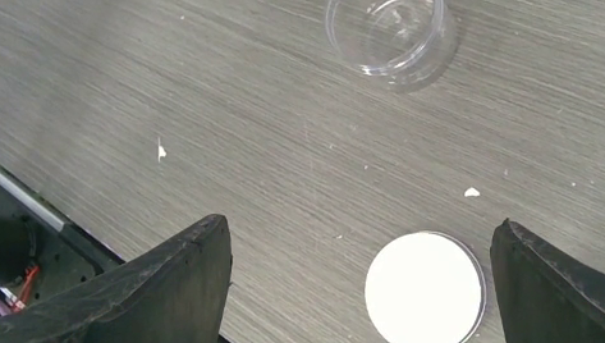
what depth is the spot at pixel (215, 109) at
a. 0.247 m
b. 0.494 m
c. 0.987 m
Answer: b
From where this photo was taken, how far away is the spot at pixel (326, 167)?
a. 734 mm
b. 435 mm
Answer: b
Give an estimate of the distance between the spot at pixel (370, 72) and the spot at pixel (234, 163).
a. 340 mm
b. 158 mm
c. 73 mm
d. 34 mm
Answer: b
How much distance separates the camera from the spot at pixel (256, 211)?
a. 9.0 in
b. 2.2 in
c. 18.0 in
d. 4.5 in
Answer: c
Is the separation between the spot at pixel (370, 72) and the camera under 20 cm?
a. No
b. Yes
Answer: a
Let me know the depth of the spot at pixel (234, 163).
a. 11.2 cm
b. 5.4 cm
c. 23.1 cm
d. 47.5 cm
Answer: d
